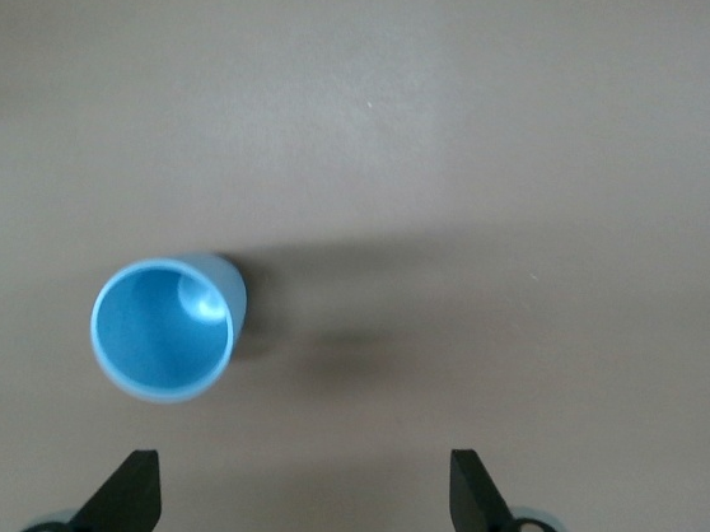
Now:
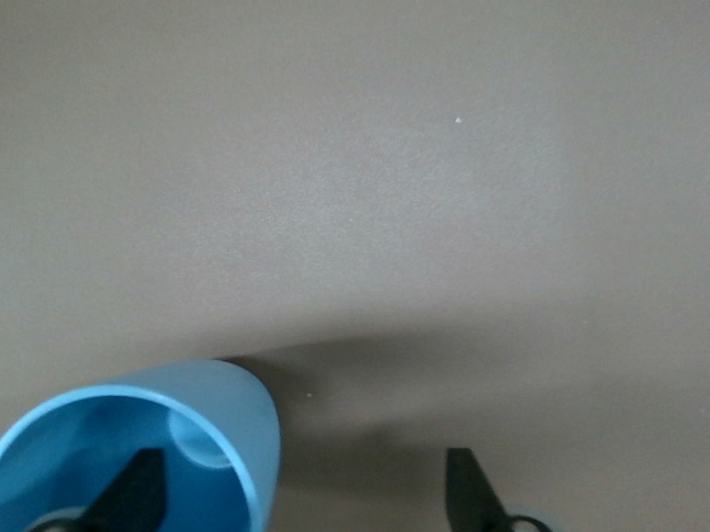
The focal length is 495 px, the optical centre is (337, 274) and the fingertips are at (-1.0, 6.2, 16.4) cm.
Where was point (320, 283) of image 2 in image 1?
[275, 208]
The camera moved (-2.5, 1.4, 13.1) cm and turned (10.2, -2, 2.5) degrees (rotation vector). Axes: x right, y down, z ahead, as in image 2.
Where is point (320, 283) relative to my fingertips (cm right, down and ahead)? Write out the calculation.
Match in image 1: (275, 208)
Lens distortion: small
With the camera's turn undone = (275, 208) rotated by (-10.2, 2, -2.5) degrees = (292, 299)
Shift in x = 292 - 320 = -28 px
Pixels from centre = 292 - 337 = -45 px
Depth = (focal length × move right - pixels from centre × move ahead) / shift = (495 × (-2.5) - (-45) × 13.1) / (-28) = (-1237.5 - (-589.5)) / (-28) = -648 / (-28) = 23.1 cm
Right of the camera = (x - centre x) × depth / focal length = (320 - 337) × 23.1 / 495 = -0.8 cm
Down from the camera = (y - centre y) × depth / focal length = (283 - 274) × 23.1 / 495 = 0.4 cm
From the fingertips = (right, down, depth) - fingertips = (-0.8, 0.4, 23.1) - (-1.0, 6.2, 16.4) = (0.2, -5.8, 6.7) cm
Is that point where the fingertips would close? no
